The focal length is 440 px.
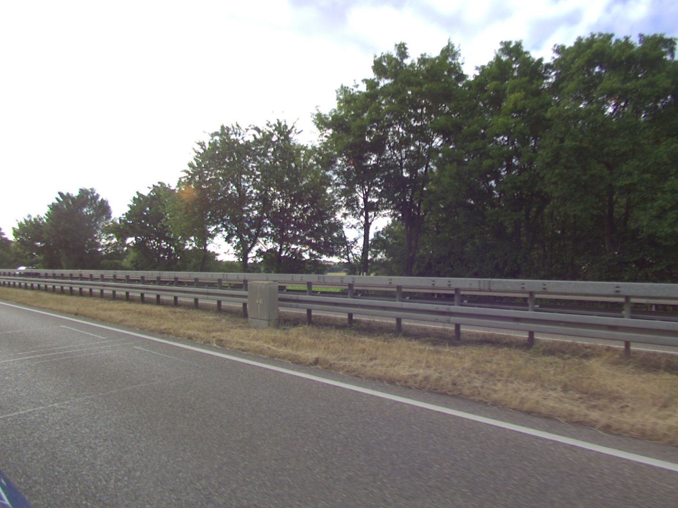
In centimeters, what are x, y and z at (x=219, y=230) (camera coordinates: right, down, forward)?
(-981, -188, 3637)

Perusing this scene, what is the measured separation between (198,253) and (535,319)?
34.1m

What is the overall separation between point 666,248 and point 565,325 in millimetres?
13739

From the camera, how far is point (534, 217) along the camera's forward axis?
2001cm

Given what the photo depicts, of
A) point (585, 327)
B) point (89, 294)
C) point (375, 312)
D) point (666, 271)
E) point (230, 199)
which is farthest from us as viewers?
point (230, 199)

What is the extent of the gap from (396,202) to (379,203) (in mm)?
1105

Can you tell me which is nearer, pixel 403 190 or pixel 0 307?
pixel 0 307

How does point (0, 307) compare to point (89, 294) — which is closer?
point (0, 307)

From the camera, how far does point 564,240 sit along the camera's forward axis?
63.0ft

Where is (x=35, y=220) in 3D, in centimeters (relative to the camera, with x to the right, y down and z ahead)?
(-4303, -462, 6277)

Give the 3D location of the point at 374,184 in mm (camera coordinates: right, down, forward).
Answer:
(1836, -3425, 22499)

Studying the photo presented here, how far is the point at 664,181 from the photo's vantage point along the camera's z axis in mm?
14716

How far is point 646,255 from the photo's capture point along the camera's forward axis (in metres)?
16.5

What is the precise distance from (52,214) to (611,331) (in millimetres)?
62356

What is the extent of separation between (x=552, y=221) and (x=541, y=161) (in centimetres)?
661

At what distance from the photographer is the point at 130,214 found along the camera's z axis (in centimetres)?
4213

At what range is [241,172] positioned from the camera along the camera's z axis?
94.9ft

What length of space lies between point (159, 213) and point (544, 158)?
28.9 metres

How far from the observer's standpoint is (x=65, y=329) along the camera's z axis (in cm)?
1002

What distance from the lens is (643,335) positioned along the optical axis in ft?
19.3

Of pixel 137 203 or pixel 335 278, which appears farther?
pixel 137 203

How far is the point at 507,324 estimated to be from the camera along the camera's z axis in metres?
7.10

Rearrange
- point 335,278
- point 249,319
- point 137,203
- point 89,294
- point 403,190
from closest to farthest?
1. point 335,278
2. point 249,319
3. point 403,190
4. point 89,294
5. point 137,203
